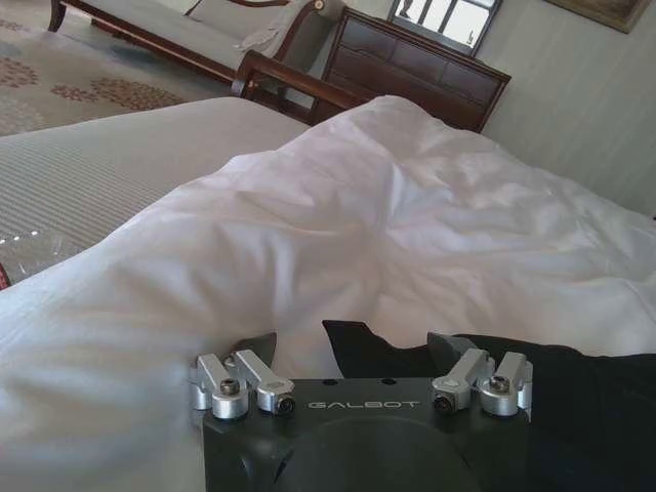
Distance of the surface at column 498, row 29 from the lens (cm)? 285.3 centimetres
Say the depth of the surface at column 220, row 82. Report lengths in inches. 123.0 inches
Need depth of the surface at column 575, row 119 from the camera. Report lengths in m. 2.976 metres
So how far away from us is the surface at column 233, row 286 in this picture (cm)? 18.6 centimetres
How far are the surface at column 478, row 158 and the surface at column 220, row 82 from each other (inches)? 107.4 inches
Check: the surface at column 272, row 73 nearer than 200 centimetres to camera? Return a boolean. true
